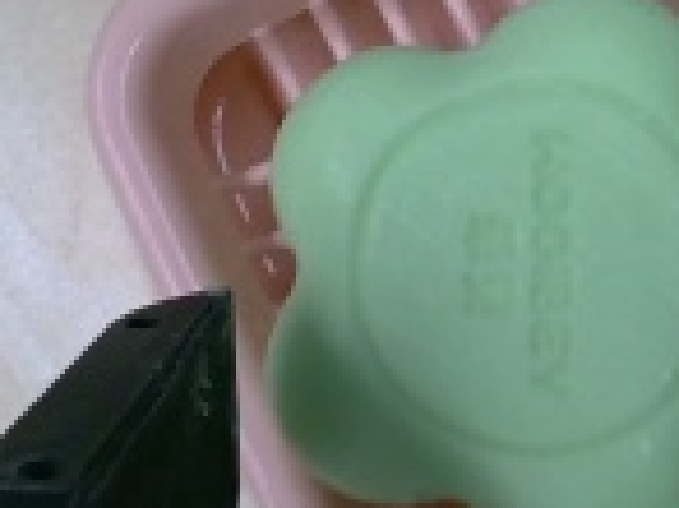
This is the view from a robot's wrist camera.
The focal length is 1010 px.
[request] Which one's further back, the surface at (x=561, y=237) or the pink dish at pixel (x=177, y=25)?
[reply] pink dish at pixel (x=177, y=25)
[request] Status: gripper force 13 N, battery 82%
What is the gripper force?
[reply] The gripper force is 13 N.
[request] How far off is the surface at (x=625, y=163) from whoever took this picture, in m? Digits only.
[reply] 0.101
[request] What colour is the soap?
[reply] Light green
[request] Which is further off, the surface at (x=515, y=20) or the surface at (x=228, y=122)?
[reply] surface at (x=228, y=122)
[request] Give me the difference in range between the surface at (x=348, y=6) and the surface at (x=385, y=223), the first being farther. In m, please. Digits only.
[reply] 0.037
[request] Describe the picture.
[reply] A light green, flower-shaped bar of soap with embossed lettering sits in a pink slotted dish on a pale surface, with a black gripper finger at the lower left.
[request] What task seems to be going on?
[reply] Handling a bar of soap at its dish
